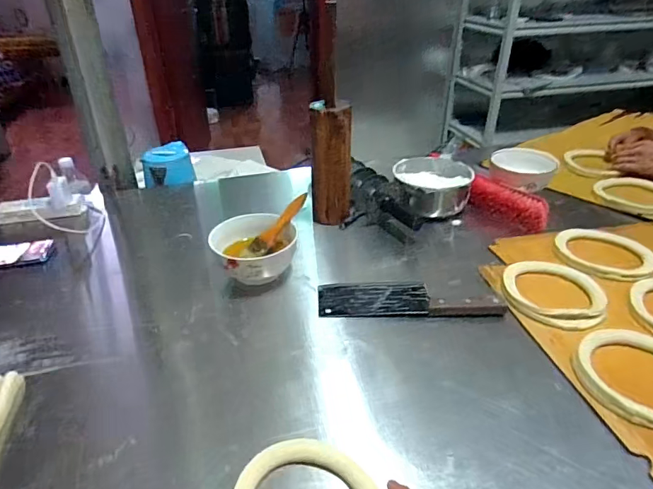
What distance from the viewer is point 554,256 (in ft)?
2.67

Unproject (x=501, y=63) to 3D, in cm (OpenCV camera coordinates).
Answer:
(96.2, -100.2, 247.6)

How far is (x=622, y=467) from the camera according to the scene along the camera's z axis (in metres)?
0.48

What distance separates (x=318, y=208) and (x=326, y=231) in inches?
2.17

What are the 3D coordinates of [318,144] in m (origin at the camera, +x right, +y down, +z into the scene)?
(-0.016, -0.196, 0.861)

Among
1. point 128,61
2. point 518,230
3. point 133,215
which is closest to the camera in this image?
point 518,230

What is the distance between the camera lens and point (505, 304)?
2.294 ft

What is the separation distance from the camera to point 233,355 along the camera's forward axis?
0.61m

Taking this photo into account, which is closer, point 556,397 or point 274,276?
point 556,397

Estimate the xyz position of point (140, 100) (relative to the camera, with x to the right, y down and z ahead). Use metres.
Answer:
(-1.117, -0.862, 2.585)

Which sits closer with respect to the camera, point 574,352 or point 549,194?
point 574,352

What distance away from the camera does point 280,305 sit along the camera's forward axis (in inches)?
28.37

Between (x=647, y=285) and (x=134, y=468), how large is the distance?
2.703ft

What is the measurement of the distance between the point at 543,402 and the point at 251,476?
369mm

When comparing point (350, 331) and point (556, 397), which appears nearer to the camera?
point (556, 397)

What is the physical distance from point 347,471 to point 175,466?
0.19m

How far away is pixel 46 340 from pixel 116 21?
86.66 inches

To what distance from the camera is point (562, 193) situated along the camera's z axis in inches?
42.70

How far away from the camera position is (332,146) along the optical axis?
0.85m

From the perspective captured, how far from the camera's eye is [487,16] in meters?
2.52

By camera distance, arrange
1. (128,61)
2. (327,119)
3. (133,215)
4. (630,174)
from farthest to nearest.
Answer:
1. (128,61)
2. (133,215)
3. (630,174)
4. (327,119)

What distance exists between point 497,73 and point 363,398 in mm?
2447

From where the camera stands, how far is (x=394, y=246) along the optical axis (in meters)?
0.90
